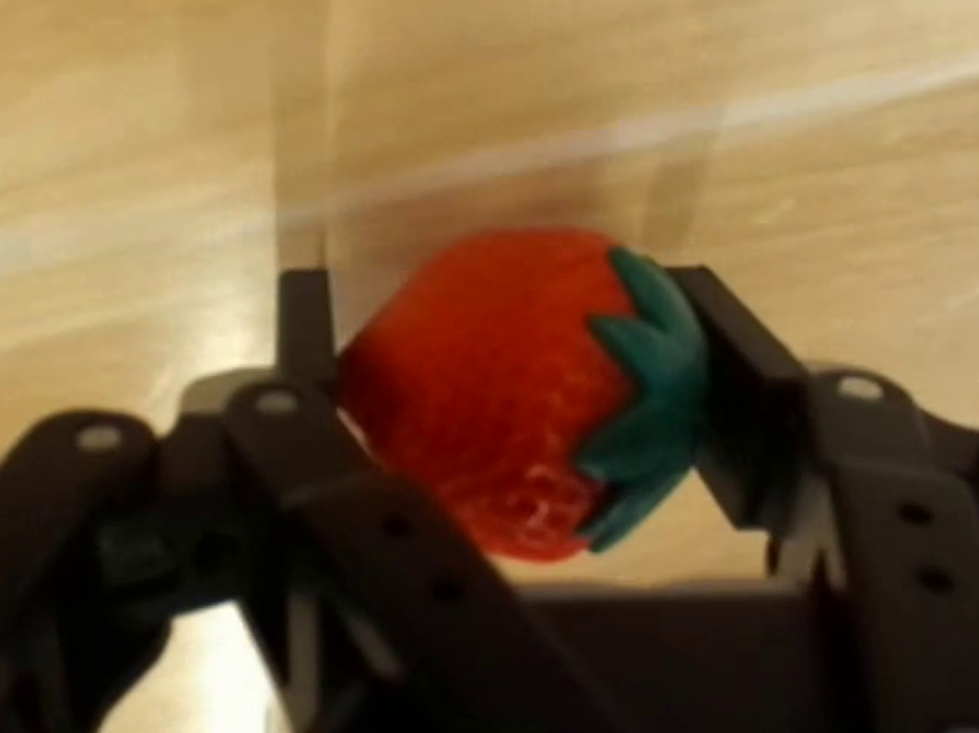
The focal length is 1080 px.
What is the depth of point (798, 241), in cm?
16.3
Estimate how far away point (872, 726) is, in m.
0.072
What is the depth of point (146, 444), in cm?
11.5
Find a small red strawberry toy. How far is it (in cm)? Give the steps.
Location: (493, 379)
Edge pixels: (421, 269), (664, 498)
Size in the image = sqrt((664 - 421)^2 + (498 - 269)^2) = 334 px
Real size: about 4.4 cm
Depth = focal length * real size / size in the image = 1080 * 4.4 / 334 = 14.2 cm
